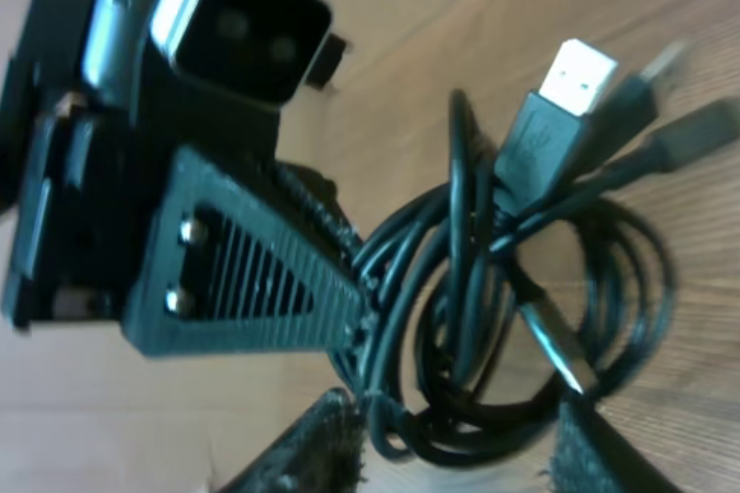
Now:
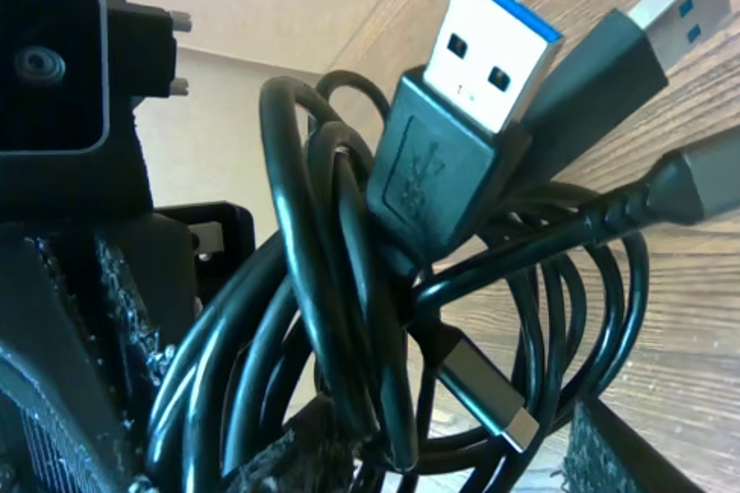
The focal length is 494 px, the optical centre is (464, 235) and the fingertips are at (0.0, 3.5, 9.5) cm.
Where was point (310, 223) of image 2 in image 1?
[467, 174]
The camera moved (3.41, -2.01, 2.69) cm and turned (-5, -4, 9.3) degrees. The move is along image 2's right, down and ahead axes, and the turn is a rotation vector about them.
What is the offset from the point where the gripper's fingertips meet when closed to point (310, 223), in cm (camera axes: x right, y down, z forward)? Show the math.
Match in image 1: (467, 174)
Lens distortion: small
With the camera's turn undone = (467, 174) rotated by (5, 4, -9.3) degrees = (488, 127)
Parallax in x = 488 - 310 = 178 px
Pixels from centre = 488 - 464 = 24 px
Depth = (focal length * move right - pixels from centre * move ahead) / parallax = (494 * 3.41 - 24 * 2.69) / 178 = (1684.54 - 64.56) / 178 = 1619.98 / 178 = 9.1 cm
Right of the camera = (x - centre x) * depth / focal length = (310 - 464) * 9.1 / 494 = -2.8 cm
Down from the camera = (y - centre y) * depth / focal length = (223 - 235) * 9.1 / 494 = -0.2 cm
Offset = (right, down, depth) - fingertips = (-2.8, -0.2, 9.1) - (0.0, 3.5, 9.5) = (-2.8, -3.7, -0.4) cm
Is that point where the fingertips would close? no
